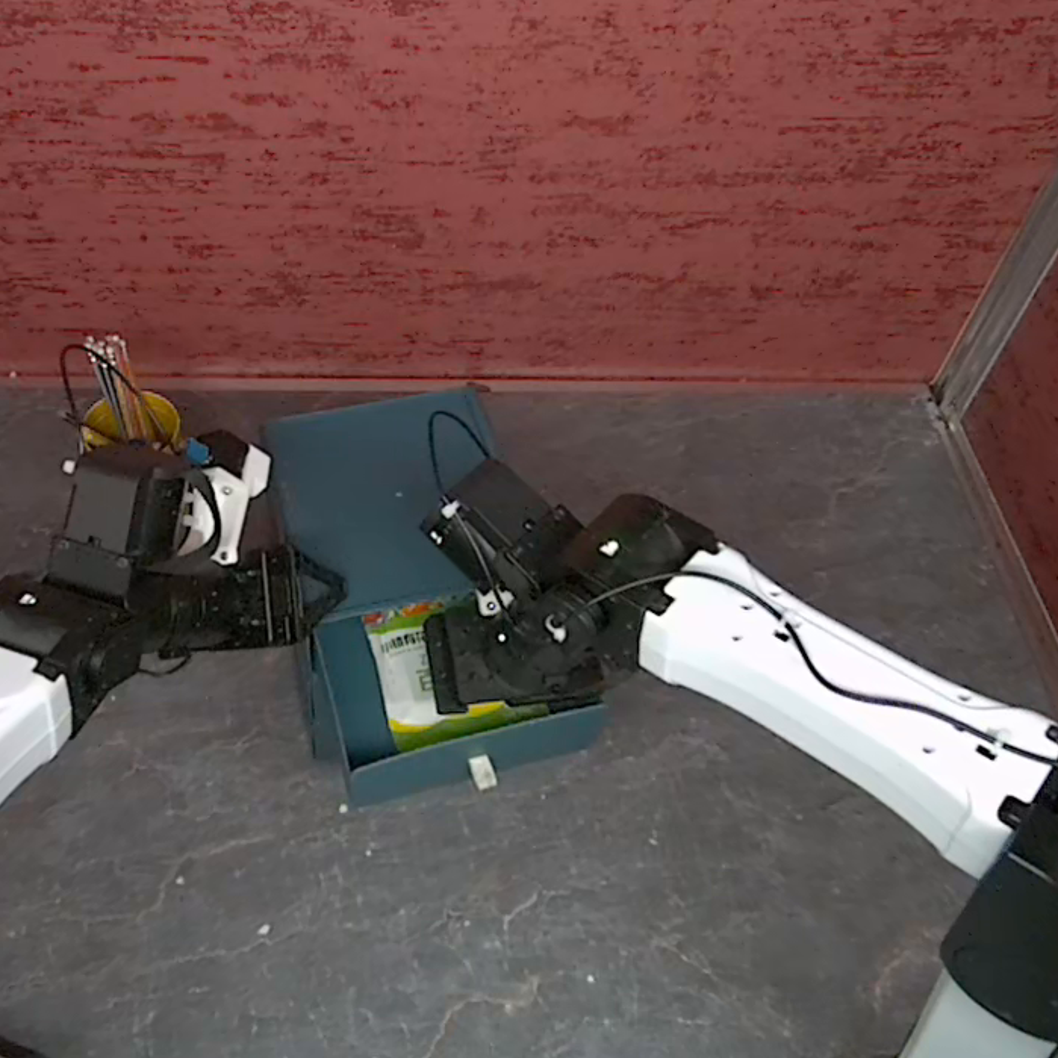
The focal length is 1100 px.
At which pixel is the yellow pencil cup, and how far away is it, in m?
(149, 415), 1.079 m
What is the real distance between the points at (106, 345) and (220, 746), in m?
0.38
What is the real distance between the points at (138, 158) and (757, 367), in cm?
71.9
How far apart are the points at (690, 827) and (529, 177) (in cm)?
61.1
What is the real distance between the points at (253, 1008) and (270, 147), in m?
0.74
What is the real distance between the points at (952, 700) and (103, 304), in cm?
94.0
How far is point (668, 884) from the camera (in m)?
0.89
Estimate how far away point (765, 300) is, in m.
1.18
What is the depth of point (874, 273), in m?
1.16
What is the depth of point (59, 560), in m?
0.63
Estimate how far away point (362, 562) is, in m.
0.82
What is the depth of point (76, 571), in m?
0.63
